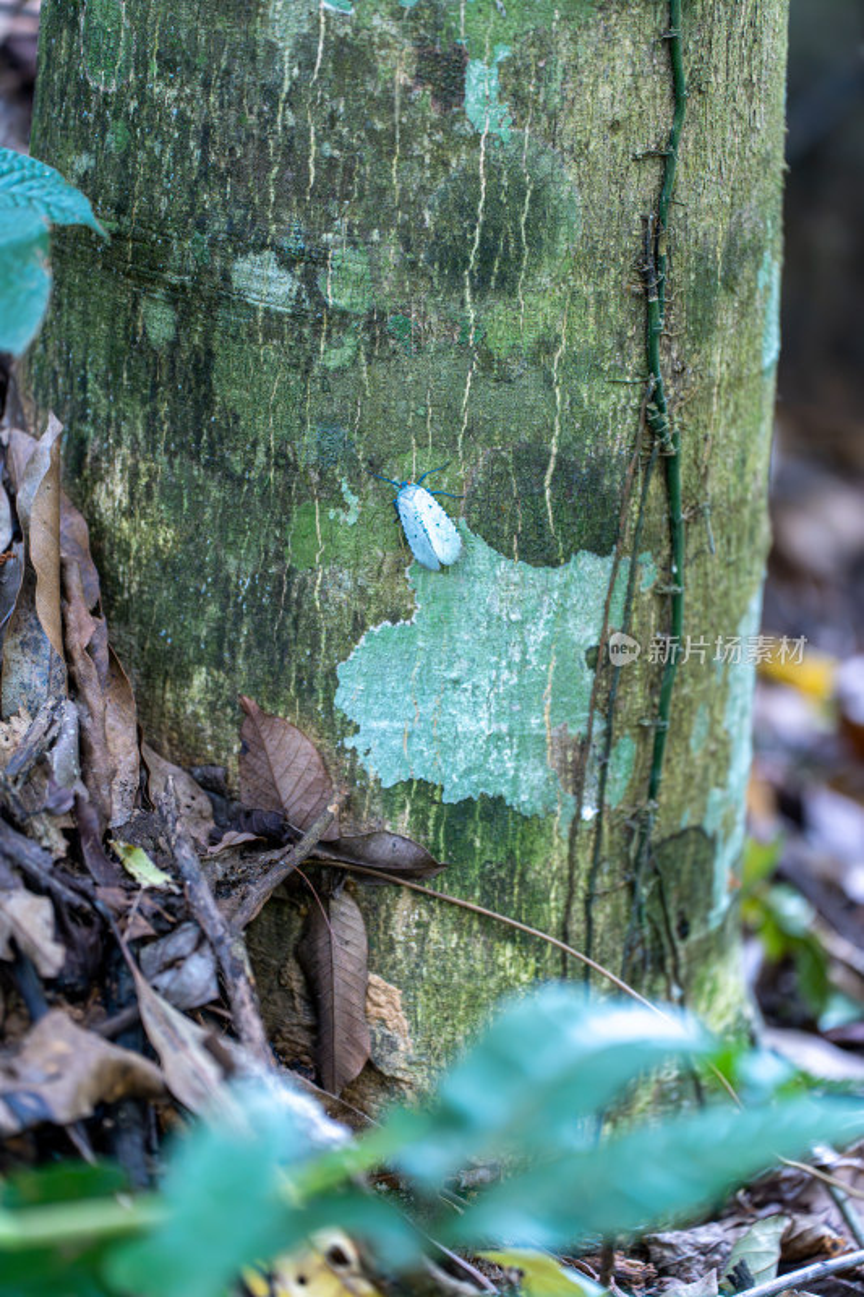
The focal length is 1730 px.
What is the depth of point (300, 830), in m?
0.471
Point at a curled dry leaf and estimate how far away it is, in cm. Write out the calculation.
Position in the image: (102, 707)
Opposite edges: (70, 561), (122, 821)
Apparent size = sqrt((122 - 70)^2 + (821 - 561)^2) = 265 px
Physical size: about 7.2 cm
Distance = focal length * physical size / apparent size = 1730 * 7.2 / 265 = 47.0 cm
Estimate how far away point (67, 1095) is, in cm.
37.9
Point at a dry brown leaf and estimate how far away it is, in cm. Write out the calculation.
Position in the image: (46, 529)
Opposite edges: (49, 419), (59, 655)
Apparent size = sqrt((59 - 49)^2 + (655 - 419)^2) = 236 px
Physical size: about 6.5 cm
Distance = focal length * physical size / apparent size = 1730 * 6.5 / 236 = 47.6 cm
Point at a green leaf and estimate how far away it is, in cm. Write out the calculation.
Position in the image: (540, 1077)
Opposite edges: (397, 1155), (673, 1012)
Apparent size = sqrt((673 - 397)^2 + (1155 - 1012)^2) = 311 px
Physical size: about 5.9 cm
Distance = focal length * physical size / apparent size = 1730 * 5.9 / 311 = 32.8 cm
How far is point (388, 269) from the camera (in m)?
0.450
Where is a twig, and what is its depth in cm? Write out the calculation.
Position in the image: (542, 937)
Opposite edges: (325, 860), (739, 1100)
Apparent size = sqrt((739 - 325)^2 + (1100 - 860)^2) = 479 px
Physical size: about 13.2 cm
Distance = focal length * physical size / apparent size = 1730 * 13.2 / 479 = 47.7 cm
